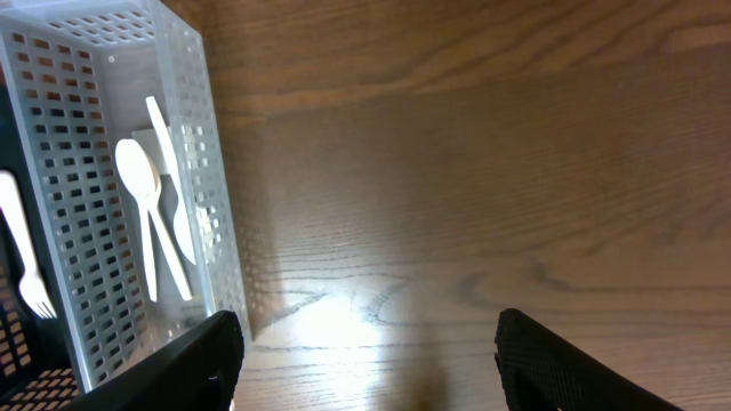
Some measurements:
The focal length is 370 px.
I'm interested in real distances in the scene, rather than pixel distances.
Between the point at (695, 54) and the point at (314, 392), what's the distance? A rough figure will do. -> ~489 millimeters
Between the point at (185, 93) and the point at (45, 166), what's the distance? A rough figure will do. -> ~123 millimeters
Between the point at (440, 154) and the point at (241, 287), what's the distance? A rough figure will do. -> ~236 millimeters
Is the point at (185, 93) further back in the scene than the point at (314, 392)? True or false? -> False
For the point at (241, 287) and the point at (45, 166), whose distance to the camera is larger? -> The point at (241, 287)
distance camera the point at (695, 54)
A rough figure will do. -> ~326 millimeters
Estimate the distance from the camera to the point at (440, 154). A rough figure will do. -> ~352 millimeters
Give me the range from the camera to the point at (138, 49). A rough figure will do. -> ~346 millimeters
